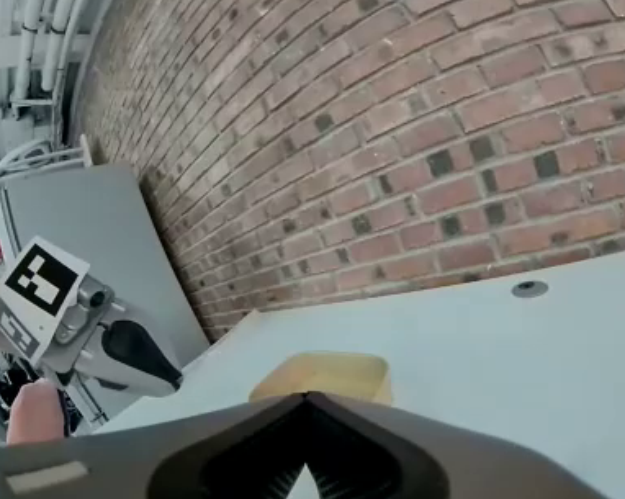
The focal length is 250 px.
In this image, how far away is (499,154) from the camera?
351 millimetres

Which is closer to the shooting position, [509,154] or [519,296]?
[519,296]

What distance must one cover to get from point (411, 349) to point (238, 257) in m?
0.605

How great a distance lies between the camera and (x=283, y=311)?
2.373 ft

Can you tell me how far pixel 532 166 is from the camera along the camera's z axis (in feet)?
1.070

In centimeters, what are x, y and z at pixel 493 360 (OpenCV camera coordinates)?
(20.5, 12.2, 22.5)

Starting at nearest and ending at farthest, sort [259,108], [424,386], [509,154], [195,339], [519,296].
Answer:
1. [424,386]
2. [519,296]
3. [509,154]
4. [259,108]
5. [195,339]

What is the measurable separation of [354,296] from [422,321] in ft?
0.766

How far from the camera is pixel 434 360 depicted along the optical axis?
0.273 meters

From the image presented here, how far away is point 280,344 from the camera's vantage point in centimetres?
50.7

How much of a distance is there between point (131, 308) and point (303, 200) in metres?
0.433

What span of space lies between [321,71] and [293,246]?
0.411 meters

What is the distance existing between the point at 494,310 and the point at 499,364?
0.118 meters

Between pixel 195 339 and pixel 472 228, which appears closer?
pixel 472 228

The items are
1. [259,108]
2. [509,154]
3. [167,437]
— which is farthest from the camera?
[259,108]

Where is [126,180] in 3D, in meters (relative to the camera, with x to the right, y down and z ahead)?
(-0.731, -0.286, 0.838)

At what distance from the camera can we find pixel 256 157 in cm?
61.8

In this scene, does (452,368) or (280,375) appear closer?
(452,368)

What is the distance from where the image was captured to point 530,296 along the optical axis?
292 millimetres

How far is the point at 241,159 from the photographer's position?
0.644m

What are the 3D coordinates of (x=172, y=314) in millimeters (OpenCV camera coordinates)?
(-544, 246, 862)

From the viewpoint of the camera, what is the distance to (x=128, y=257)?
0.789 meters

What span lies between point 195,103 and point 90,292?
2.311 ft
